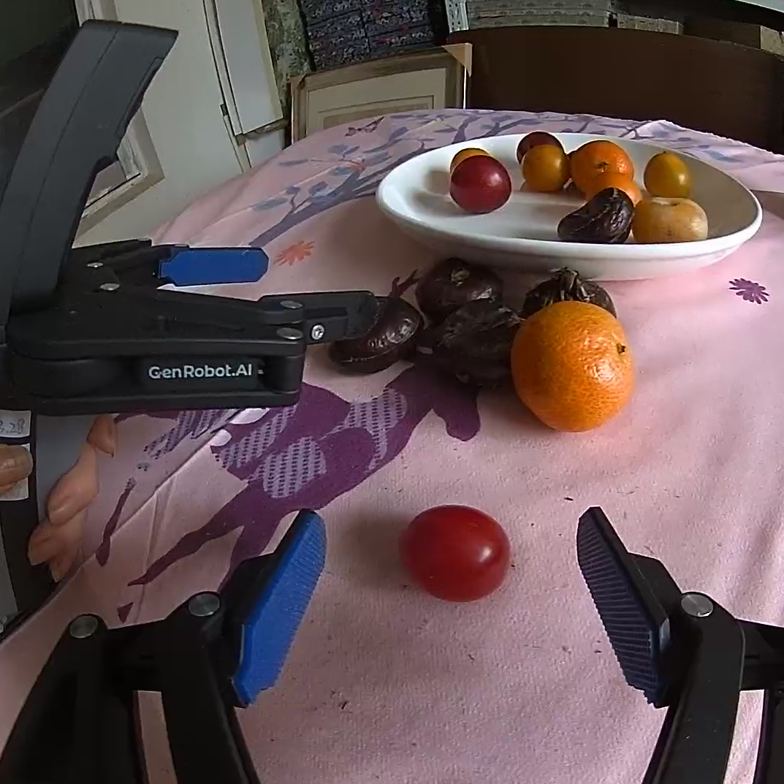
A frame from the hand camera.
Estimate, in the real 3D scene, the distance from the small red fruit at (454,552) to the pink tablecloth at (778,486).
Approx. 122 millimeters.
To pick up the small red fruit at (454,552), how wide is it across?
Approx. 31 millimeters.
